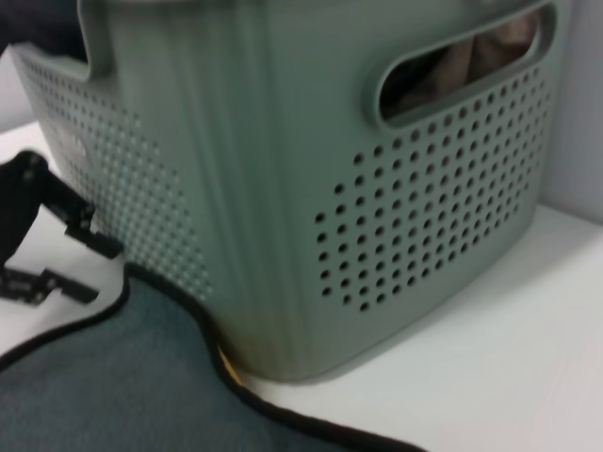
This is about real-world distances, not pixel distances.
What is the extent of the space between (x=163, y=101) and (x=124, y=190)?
10.2 centimetres

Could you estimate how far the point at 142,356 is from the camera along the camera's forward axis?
314 millimetres

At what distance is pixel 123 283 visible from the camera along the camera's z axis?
0.37 m

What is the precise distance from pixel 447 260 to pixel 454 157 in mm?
68

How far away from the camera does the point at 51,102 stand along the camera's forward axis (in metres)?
0.34

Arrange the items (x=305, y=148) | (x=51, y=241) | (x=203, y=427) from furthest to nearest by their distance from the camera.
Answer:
1. (x=51, y=241)
2. (x=203, y=427)
3. (x=305, y=148)

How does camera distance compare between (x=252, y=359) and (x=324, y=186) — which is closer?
(x=324, y=186)

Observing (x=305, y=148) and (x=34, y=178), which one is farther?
(x=34, y=178)

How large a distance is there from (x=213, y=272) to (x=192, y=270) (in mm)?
21

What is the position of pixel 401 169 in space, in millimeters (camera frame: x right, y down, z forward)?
(43, -26, 259)

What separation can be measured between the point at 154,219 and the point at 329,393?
128 millimetres

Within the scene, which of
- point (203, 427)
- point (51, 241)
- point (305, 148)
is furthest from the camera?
point (51, 241)

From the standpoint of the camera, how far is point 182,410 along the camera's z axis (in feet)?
0.92

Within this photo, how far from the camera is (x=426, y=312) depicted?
0.33m

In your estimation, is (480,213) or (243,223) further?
(480,213)

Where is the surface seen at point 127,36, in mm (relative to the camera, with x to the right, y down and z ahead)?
(-67, -72, 215)

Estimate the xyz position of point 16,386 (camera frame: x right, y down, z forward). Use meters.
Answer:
(-0.155, 0.085, 0.307)

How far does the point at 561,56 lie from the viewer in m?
0.32

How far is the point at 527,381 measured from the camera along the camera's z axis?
0.29m

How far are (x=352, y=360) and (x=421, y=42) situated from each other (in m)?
0.17

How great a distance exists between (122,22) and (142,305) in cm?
18.6

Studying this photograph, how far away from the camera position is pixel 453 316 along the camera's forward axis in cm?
33.5

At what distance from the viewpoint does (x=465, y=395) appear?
28.6 centimetres
